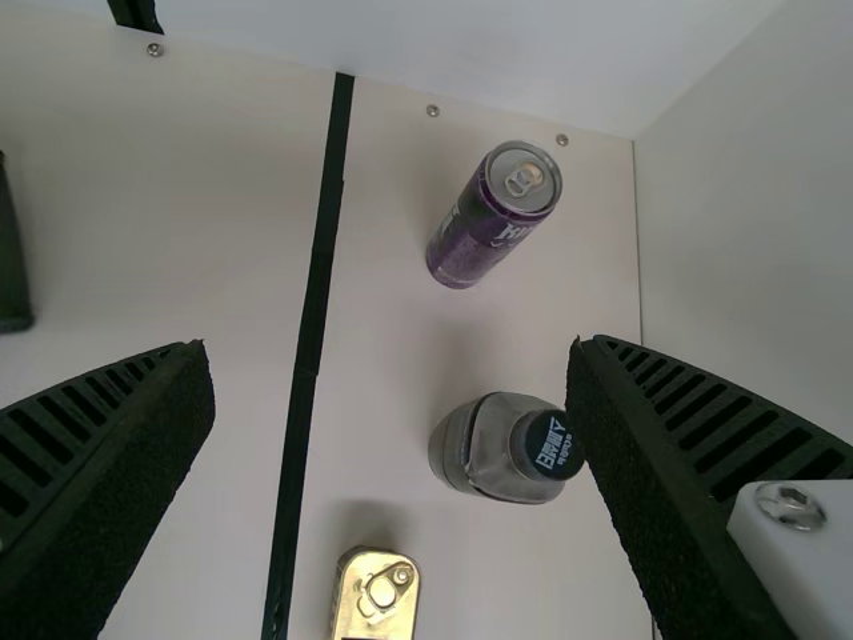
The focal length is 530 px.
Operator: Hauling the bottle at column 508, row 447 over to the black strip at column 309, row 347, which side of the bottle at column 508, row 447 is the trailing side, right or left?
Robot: right
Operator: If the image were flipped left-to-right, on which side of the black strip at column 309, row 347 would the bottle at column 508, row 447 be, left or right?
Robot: left
